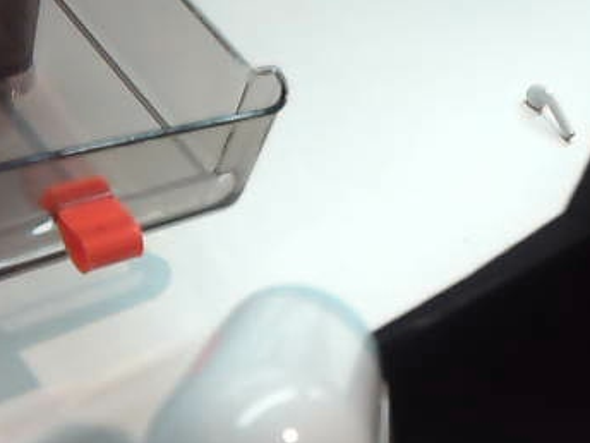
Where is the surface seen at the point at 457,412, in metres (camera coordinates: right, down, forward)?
(0.023, 0.028, 0.111)

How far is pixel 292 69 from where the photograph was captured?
41.7 cm

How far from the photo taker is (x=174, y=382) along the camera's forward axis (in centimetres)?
26.2

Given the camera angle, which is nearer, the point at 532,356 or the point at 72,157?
the point at 532,356

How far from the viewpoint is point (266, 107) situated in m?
0.23

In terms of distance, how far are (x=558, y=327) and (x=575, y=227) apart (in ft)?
0.06

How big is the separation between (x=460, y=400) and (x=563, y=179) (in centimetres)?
35.2

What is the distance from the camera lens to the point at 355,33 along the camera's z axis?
46.7 cm

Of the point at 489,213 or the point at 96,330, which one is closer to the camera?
the point at 96,330

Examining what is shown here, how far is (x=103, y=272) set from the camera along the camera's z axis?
0.29 meters

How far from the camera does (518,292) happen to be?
110mm

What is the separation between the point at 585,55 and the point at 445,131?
206 mm

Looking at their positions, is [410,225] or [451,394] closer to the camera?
[451,394]

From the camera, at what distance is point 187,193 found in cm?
22.9

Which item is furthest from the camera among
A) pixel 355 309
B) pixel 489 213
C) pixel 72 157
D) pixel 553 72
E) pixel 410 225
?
pixel 553 72

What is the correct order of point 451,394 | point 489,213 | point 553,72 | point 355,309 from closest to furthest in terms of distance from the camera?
point 451,394 → point 355,309 → point 489,213 → point 553,72

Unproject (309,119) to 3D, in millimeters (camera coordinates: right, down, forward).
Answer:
(7, -51, 392)

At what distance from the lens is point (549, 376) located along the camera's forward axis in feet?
0.37

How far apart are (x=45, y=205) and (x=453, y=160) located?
0.26 meters

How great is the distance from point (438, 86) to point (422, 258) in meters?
0.15

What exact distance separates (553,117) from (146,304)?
307 millimetres

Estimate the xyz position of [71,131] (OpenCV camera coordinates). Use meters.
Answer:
(-0.088, -0.035, 0.330)

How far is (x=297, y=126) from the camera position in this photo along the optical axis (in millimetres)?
384
